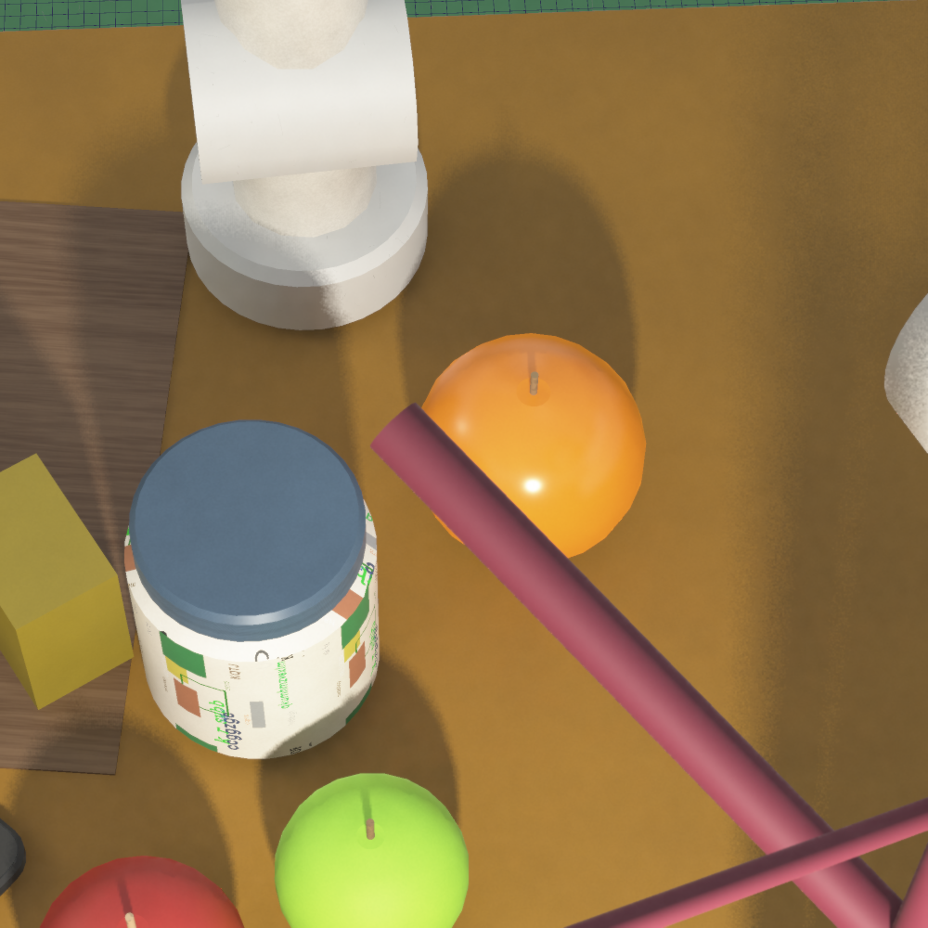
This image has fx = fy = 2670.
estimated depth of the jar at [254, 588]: 0.793 meters.
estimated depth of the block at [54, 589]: 0.834 meters.
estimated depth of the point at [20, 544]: 0.842 meters.
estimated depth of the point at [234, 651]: 0.802 meters.
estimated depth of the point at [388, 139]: 0.880 meters.
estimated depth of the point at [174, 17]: 1.983 meters.
